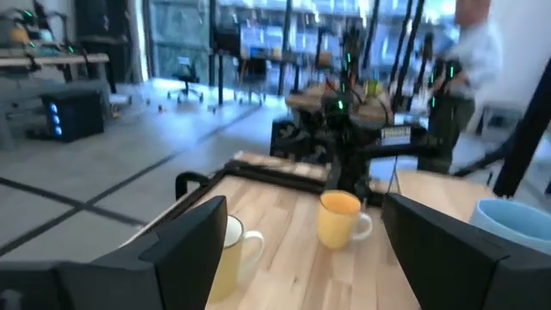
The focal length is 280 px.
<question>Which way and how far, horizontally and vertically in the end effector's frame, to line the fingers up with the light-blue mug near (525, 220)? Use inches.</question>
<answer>The in-plane displacement from the gripper axis to the light-blue mug near (525, 220) amounts to 11.3 in to the right and 5.1 in down.</answer>
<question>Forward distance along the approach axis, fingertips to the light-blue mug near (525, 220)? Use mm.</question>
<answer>Counting only the direction the gripper points, the light-blue mug near (525, 220) is ahead of the jaw tips by 191 mm.</answer>
